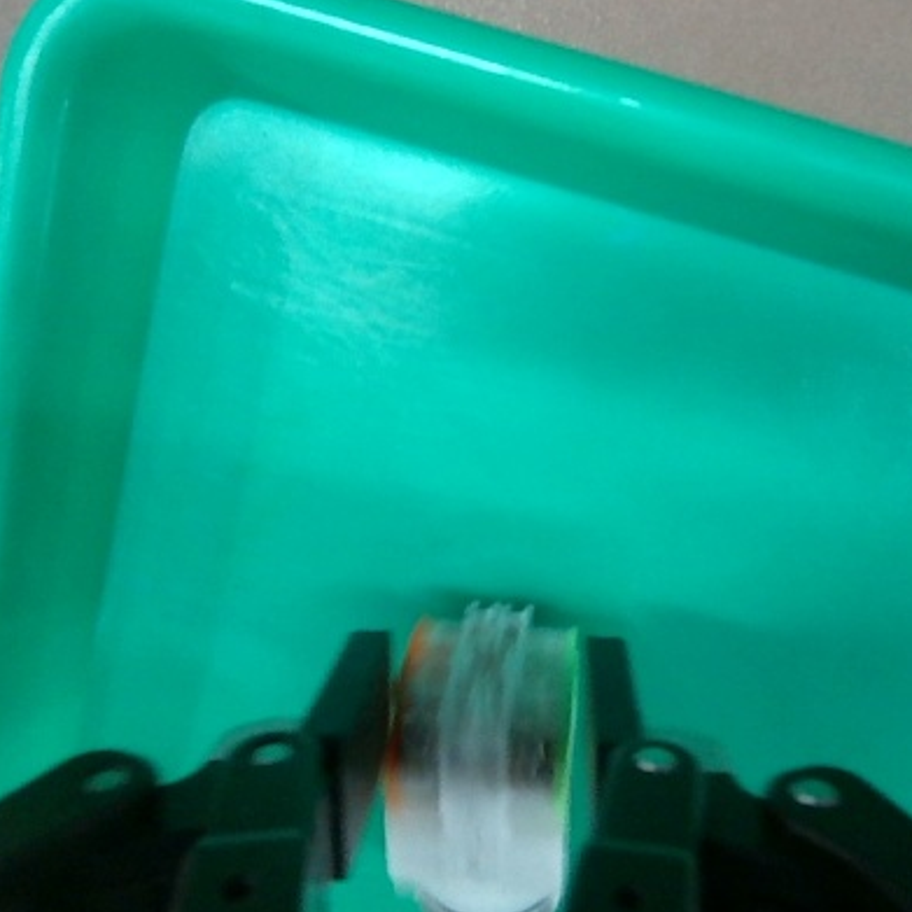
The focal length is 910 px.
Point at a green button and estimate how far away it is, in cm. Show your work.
Location: (481, 756)
Opposite edges: (389, 760), (570, 773)
Apparent size = sqrt((570 - 389)**2 + (773 - 760)**2) = 181 px
Actual size ~ 2.9 cm
Depth = focal length * actual size / apparent size = 910 * 2.9 / 181 = 14.6 cm
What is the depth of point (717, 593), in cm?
17.5
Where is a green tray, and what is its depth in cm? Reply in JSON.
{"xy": [71, 397], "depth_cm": 17.0}
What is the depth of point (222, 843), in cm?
9.3
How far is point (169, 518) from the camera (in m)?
0.19
